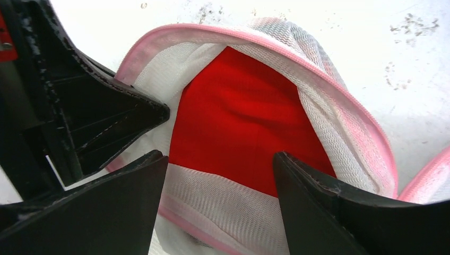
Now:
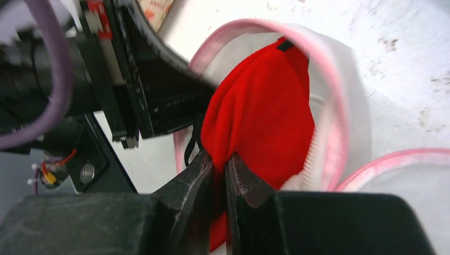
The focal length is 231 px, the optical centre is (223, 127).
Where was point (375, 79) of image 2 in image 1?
[333, 33]
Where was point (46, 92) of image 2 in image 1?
out of view
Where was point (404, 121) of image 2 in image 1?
[371, 81]
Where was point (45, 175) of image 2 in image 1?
out of view
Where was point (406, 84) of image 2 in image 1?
[367, 36]
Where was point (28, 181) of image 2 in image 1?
out of view
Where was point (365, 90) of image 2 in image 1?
[324, 48]
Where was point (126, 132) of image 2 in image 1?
moved
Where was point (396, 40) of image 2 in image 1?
out of view
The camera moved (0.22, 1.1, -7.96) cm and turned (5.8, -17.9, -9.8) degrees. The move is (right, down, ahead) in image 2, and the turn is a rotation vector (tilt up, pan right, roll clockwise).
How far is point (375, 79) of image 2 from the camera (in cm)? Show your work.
Same point in image 1: (333, 33)
Lens distortion: small
Corrected for the turn = (333, 33) rotated by (-5.8, 17.9, 9.8) degrees = (451, 71)
Shift in x = 451 - 375 = 76 px
Pixels from centre = 451 - 223 = 228 px
Depth = (focal length * move right - pixels from centre * move ahead) / shift = (231 * 0.22 - 228 * (-7.96)) / 76 = (50.82 - (-1814.88)) / 76 = 1865.7 / 76 = 24.5 cm
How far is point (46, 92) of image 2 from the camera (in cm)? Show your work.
Same point in image 1: out of view, so can't triangulate
Estimated depth: about 14.4 cm
